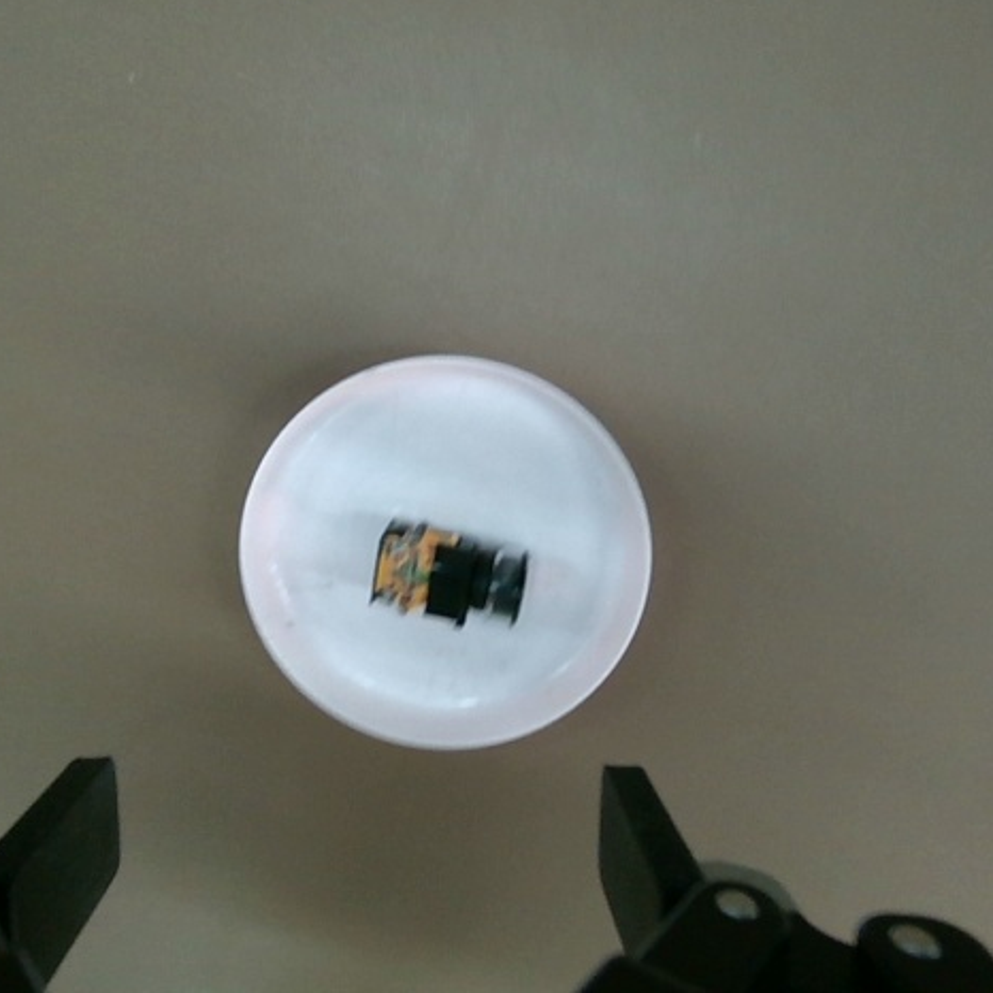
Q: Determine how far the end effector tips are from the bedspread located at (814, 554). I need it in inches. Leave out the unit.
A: not found
